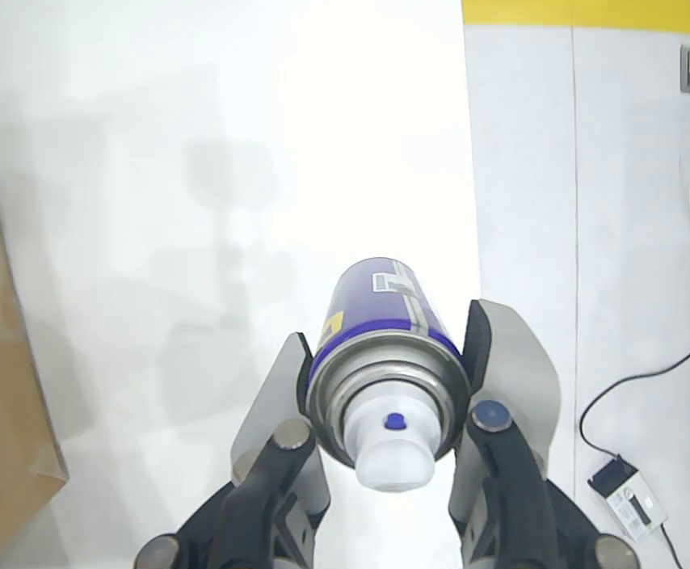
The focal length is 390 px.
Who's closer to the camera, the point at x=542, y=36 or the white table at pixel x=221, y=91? The closer one is the white table at pixel x=221, y=91.
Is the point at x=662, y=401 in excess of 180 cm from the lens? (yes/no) no
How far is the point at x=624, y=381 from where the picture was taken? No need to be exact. Estimated at 92 cm.
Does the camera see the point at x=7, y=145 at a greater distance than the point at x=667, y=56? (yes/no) no
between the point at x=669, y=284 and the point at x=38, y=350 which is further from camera The more distant is the point at x=669, y=284.
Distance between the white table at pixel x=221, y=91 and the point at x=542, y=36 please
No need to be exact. Roughly 90 cm.
